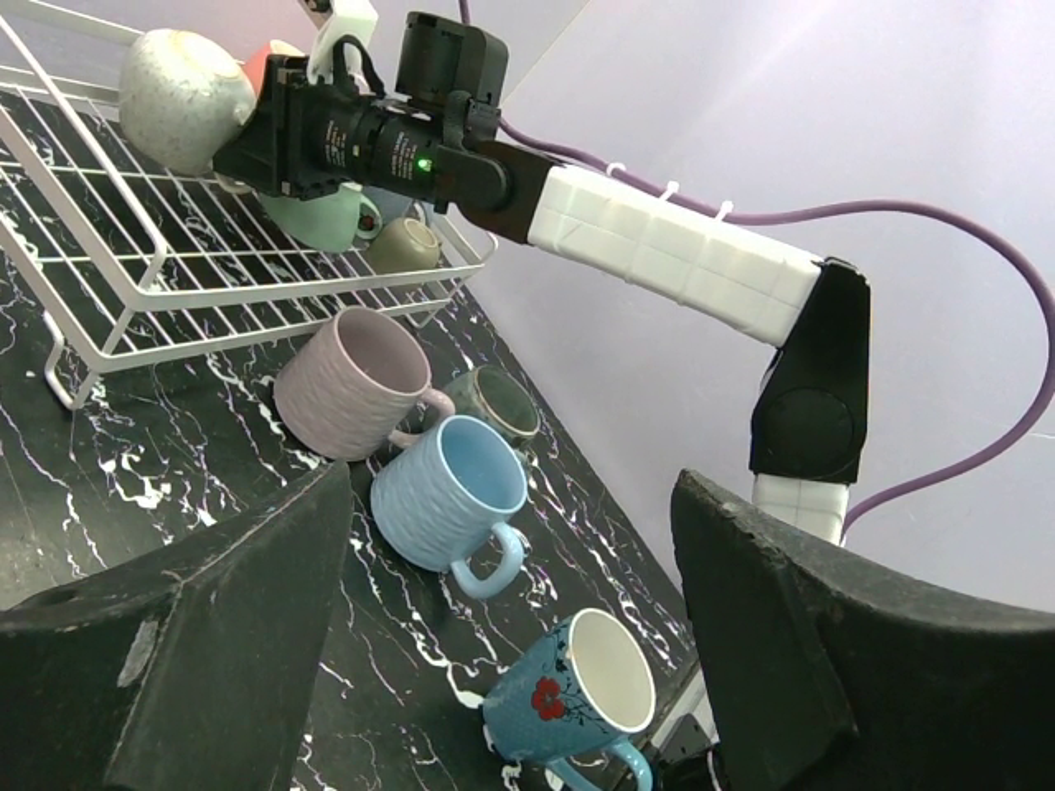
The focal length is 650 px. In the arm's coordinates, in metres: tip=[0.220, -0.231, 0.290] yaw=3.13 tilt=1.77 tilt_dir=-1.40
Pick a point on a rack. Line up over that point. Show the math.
Rack: at (152, 267)
Going straight down, the gripper lands: below the image
Gap right in the image: about -0.118 m
Gap up in the image: about 0.198 m
Image right, in the arm's axes = (cos(yaw), sin(yaw)) = (cos(3.13), sin(3.13)) = (-1.000, 0.012)
Image up, in the arm's axes = (-sin(yaw), cos(yaw)) = (-0.012, -1.000)
Move = gap right * image right + gap up * image up = -0.118 * (-1.000, 0.012) + 0.198 * (-0.012, -1.000) = (0.116, -0.199) m
Target = tip + move = (0.220, -0.231) + (0.116, -0.199) = (0.336, -0.430) m
Length of the move = sqrt(0.116^2 + (-0.199)^2) = 0.230 m
Lined up already (within 0.02 m)? 0.230 >= 0.02, so no
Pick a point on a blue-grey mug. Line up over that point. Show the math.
Blue-grey mug: at (449, 495)
Going straight down, the gripper lands: below the image
Gap right in the image: about 0.112 m
Gap up in the image: about 0.231 m
Image right, in the arm's axes = (cos(yaw), sin(yaw)) = (cos(3.13), sin(3.13)) = (-1.000, 0.012)
Image up, in the arm's axes = (-sin(yaw), cos(yaw)) = (-0.012, -1.000)
Move = gap right * image right + gap up * image up = 0.112 * (-1.000, 0.012) + 0.231 * (-0.012, -1.000) = (-0.115, -0.230) m
Target = tip + move = (0.220, -0.231) + (-0.115, -0.230) = (0.105, -0.461) m
Length of the move = sqrt((-0.115)^2 + (-0.230)^2) = 0.257 m
Lined up already (within 0.02 m)? 0.257 >= 0.02, so no
